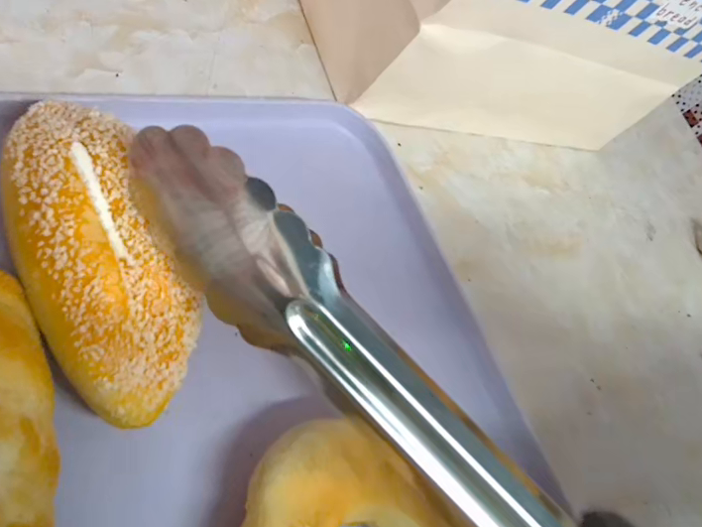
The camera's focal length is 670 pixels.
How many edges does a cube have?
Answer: A cube has 12 edges.
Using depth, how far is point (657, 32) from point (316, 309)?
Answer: ~34.2 cm
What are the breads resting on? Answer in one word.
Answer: Tray
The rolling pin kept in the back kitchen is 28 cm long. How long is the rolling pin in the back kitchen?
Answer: The rolling pin in the back kitchen is 28 cm long.
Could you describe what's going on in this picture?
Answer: Metal tongs with scalloped tips reach over a pale purple tray holding several golden breads, one of them topped with pale crumbly bits. The tray sits on a cream, marble-patterned surface, and a beige paper bag with a blue and white checkered pattern lies nearby.
